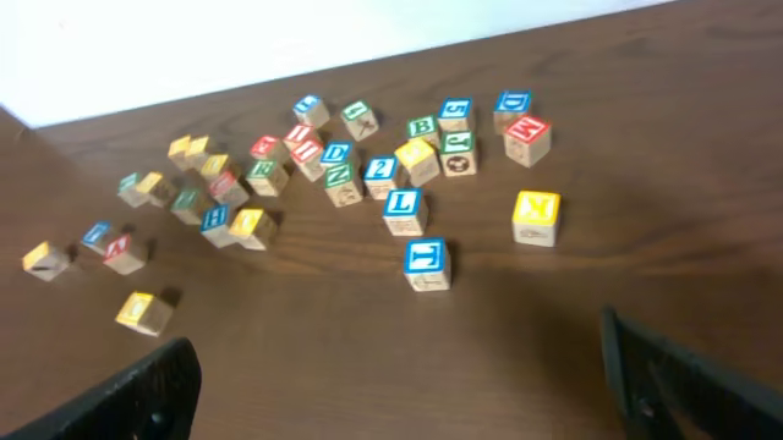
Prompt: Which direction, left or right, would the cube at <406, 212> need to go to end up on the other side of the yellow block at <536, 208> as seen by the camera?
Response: Right

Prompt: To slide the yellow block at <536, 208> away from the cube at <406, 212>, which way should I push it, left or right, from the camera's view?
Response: Right

